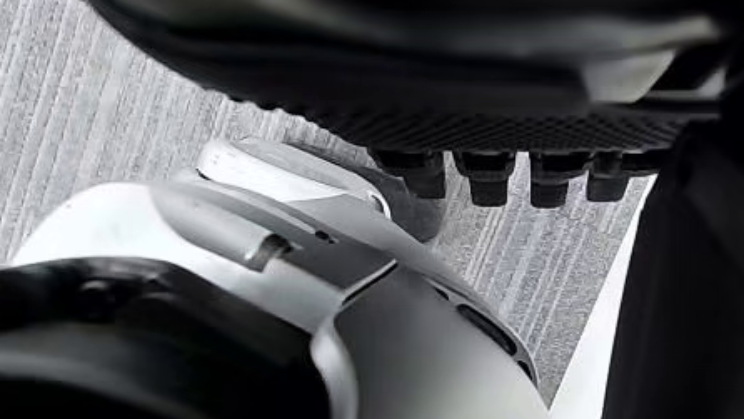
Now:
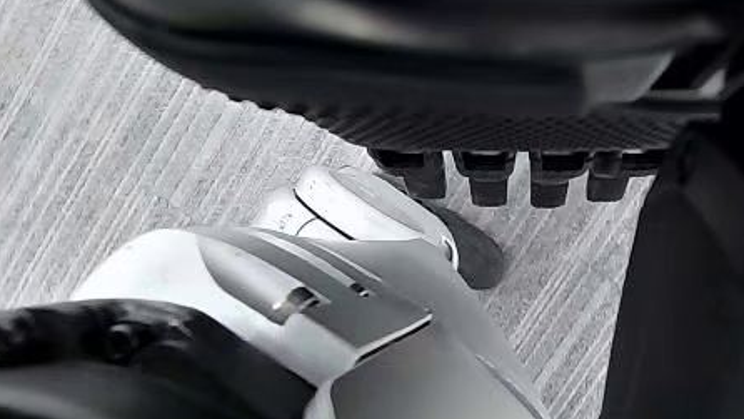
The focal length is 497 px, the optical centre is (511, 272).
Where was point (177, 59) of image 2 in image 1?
on the gripper
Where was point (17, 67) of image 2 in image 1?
out of view
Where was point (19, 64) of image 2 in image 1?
out of view
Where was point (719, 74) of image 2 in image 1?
on the gripper
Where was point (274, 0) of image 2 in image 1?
on the gripper
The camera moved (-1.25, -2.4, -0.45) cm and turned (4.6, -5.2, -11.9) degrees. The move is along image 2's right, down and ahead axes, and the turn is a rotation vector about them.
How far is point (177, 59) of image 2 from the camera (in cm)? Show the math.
In image 1: it moves with the camera, so can't triangulate
Depth by eye ≈ 6.1 cm
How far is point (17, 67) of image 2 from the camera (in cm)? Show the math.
In image 1: out of view, so can't triangulate
Depth by eye ≈ 56.8 cm
